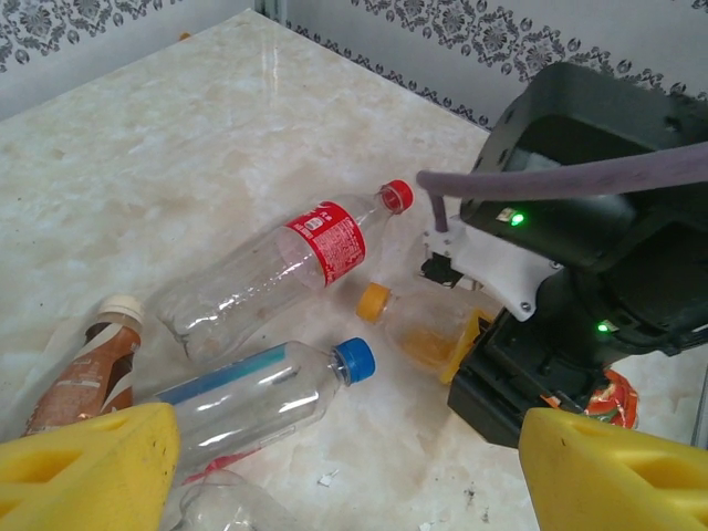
### Along the viewing direction, how far away is the brown bottle (cm)? Roughly is fine. Use a full sentence.
Relative to the camera, the brown bottle sits at a depth of 27 centimeters.

### The brown bottle sits on which side of the fingers, left or right? Use a full sentence.
The brown bottle lies to the gripper's left.

